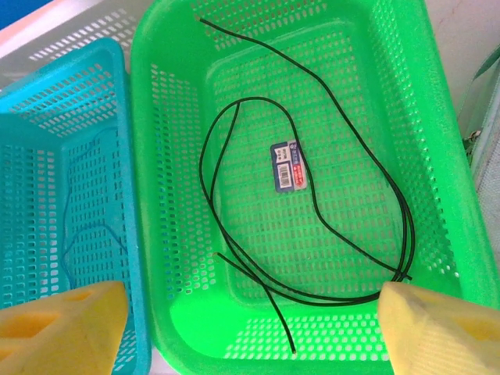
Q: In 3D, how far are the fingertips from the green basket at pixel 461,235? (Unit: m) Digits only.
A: 0.164
